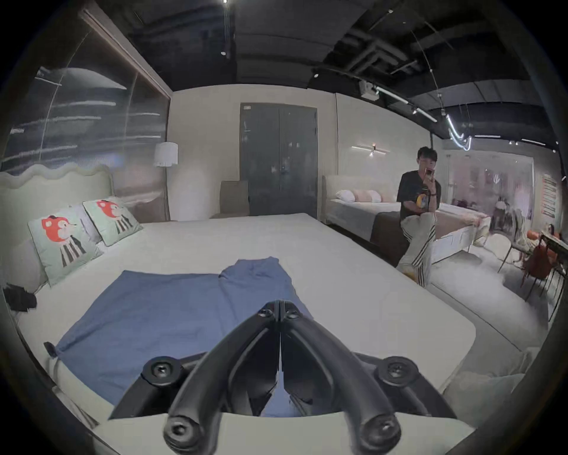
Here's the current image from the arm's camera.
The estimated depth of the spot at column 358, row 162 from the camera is 314 centimeters.
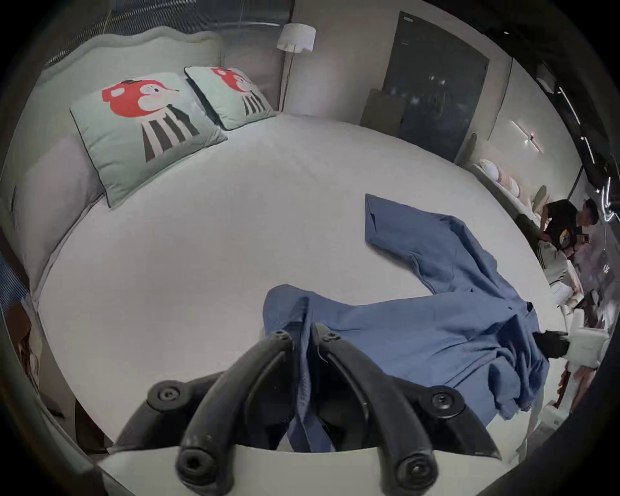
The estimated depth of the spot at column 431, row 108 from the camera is 168 centimeters.
